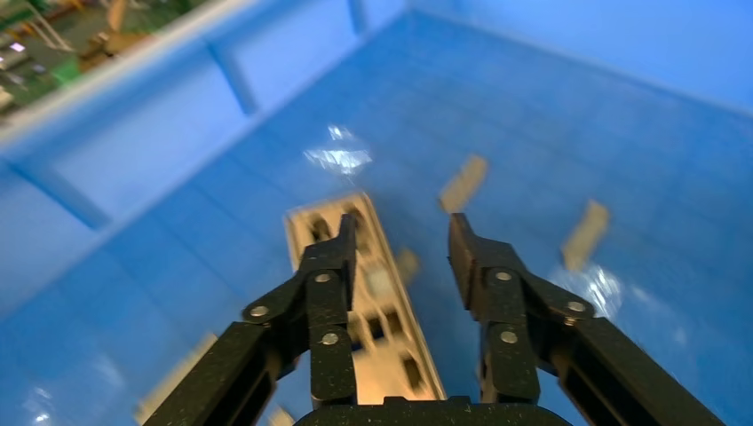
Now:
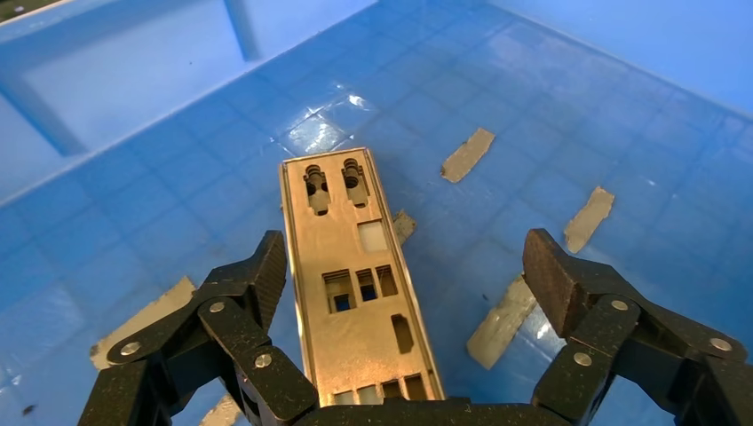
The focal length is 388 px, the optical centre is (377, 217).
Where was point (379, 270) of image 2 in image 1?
[385, 310]
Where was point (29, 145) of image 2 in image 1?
[63, 226]
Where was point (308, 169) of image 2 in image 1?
[310, 216]
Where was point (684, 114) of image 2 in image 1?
[674, 116]
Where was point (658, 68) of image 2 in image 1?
[644, 72]
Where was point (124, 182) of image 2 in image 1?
[148, 247]
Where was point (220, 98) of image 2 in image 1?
[226, 155]
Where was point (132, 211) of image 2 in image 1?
[158, 275]
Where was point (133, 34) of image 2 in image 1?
[142, 113]
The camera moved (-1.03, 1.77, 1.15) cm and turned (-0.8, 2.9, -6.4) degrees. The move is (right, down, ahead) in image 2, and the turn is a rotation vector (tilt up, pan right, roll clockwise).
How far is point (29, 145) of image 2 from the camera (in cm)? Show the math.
In image 1: (63, 226)
Lens distortion: small
With the camera's turn undone = (63, 226) rotated by (0.8, -2.9, 6.4) degrees = (30, 183)
Shift in y = 183 - 145 = 38 px
Pixels from centre = 183 - 217 = -34 px
Depth = (focal length × move down - pixels from centre × move ahead) / shift = (388 × 1.77 - (-34) × 1.15) / 38 = (686.76 - (-39.1)) / 38 = 725.86 / 38 = 19.1 cm
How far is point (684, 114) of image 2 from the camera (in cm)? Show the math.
In image 1: (674, 116)
Lens distortion: small
With the camera's turn undone = (674, 116) rotated by (0.8, -2.9, 6.4) degrees = (654, 146)
Shift in y = 146 - 114 = 32 px
Pixels from centre = 146 - 217 = -71 px
Depth = (focal length × move down - pixels from centre × move ahead) / shift = (388 × 1.77 - (-71) × 1.15) / 32 = (686.76 - (-81.65)) / 32 = 768.41 / 32 = 24.0 cm
